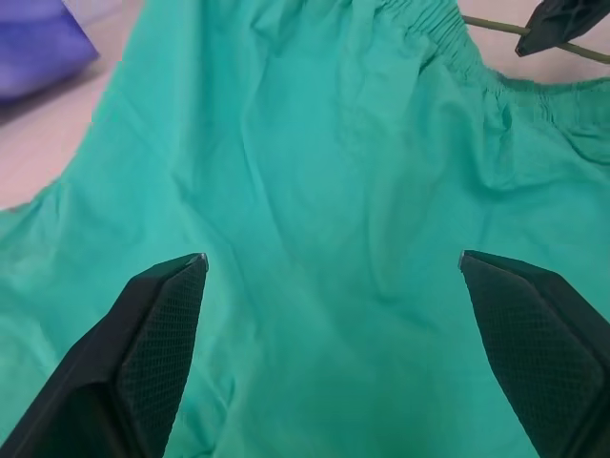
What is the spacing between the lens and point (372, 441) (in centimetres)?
14.1

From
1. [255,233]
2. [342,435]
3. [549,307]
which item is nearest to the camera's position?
[549,307]

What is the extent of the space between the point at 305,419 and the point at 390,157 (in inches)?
5.47

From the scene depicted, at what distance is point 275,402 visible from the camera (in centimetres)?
15.1

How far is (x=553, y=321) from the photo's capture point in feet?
0.217

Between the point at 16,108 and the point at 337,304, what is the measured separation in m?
0.378

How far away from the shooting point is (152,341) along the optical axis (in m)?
0.068

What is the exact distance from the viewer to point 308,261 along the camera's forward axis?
0.190m

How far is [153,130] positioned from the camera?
21.6 centimetres

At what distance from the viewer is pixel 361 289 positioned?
180 millimetres

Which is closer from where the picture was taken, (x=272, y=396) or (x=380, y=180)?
(x=272, y=396)

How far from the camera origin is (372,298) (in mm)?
177

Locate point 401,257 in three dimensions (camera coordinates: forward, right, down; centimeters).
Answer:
(18.6, 4.8, 1.3)

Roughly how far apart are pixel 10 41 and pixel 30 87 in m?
0.041

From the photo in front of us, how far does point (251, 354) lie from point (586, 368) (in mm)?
127

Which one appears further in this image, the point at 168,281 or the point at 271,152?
the point at 271,152

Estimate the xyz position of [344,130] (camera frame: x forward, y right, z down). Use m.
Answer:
(0.222, 0.023, -0.060)

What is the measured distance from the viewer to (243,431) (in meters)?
0.144

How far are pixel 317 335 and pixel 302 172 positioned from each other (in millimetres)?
88

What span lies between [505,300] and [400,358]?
0.276 ft

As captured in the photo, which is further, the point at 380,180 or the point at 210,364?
the point at 380,180

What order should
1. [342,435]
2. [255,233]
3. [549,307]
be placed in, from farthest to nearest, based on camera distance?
1. [255,233]
2. [342,435]
3. [549,307]

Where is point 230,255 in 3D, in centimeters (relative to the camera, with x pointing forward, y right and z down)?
(19.4, -3.9, 1.2)
